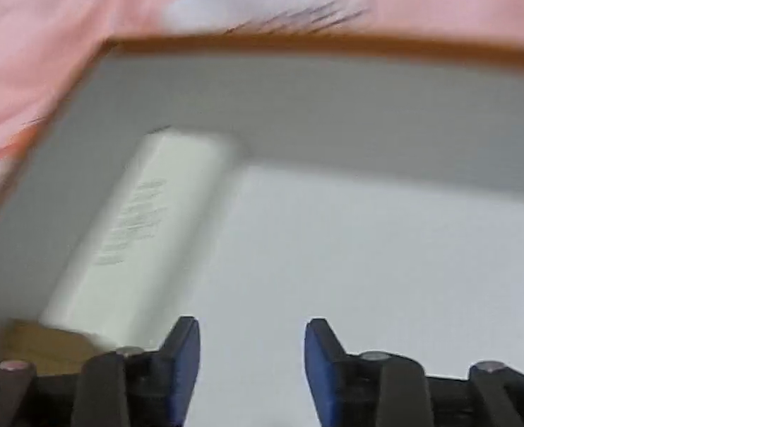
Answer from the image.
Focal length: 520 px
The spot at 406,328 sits 25.6 cm from the camera.
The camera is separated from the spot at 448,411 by 8.5 cm.
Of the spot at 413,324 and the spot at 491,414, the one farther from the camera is the spot at 413,324.
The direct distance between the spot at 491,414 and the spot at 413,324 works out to 19.0 cm.
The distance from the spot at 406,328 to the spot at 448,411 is 17.7 cm.
